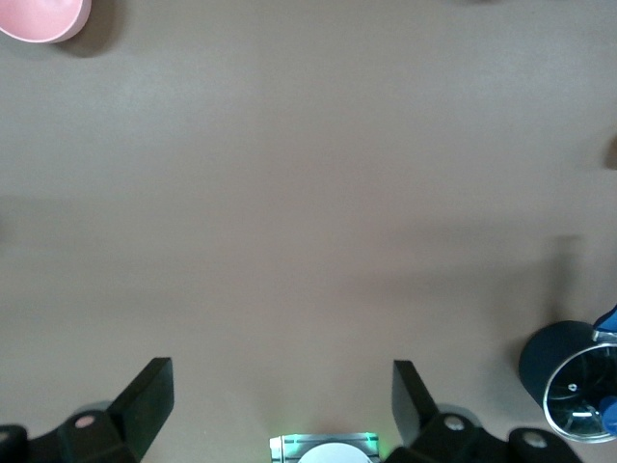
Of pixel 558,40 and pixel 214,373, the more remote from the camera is pixel 214,373.
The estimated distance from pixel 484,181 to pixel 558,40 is 0.214 m.
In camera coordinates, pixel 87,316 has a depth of 0.613 m.
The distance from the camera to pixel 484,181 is 0.565 m.
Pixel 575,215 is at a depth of 0.579 m.
